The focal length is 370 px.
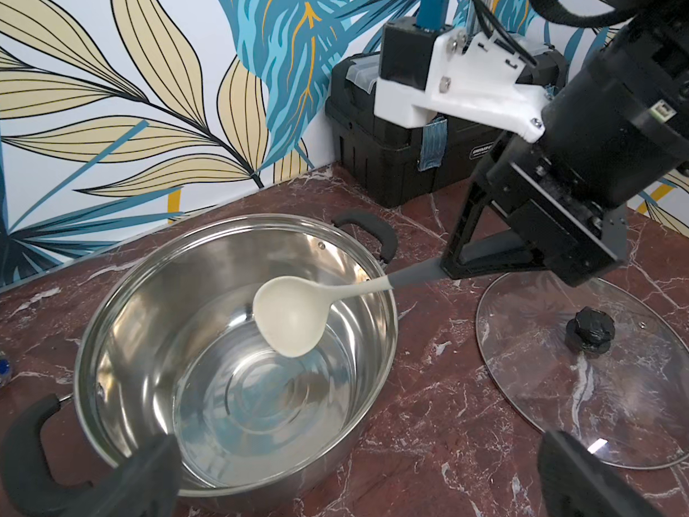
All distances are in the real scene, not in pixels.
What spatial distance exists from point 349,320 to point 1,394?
1.219ft

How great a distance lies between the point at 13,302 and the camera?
19.52 inches

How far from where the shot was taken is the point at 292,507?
0.340 metres

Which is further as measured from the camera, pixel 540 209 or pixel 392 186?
pixel 392 186

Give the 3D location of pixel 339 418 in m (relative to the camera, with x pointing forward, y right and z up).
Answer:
(0.386, -0.004, -0.149)

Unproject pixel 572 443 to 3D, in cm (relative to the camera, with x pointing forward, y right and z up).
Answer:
(8.5, 5.2, -3.9)

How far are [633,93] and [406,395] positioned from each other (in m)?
0.335

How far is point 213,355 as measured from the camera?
0.435 m

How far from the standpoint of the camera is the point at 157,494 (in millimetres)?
90

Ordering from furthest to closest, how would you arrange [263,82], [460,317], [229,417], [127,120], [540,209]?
[263,82] > [127,120] > [460,317] > [229,417] > [540,209]

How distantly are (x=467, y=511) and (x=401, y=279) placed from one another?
0.677ft

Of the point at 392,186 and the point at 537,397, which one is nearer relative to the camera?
the point at 537,397

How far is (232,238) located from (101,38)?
291 mm

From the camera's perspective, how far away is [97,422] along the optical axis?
28.7 cm

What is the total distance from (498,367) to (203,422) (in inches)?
12.55

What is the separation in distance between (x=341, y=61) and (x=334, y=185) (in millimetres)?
195

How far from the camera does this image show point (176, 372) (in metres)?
0.412

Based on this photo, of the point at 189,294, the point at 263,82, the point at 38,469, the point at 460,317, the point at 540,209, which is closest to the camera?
the point at 540,209

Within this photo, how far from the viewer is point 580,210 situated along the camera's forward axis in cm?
15.9

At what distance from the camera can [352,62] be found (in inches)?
22.85

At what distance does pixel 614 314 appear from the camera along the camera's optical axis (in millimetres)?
474

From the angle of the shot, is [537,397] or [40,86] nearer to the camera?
[537,397]

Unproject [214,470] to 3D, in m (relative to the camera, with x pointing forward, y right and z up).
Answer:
(0.358, -0.117, -0.180)
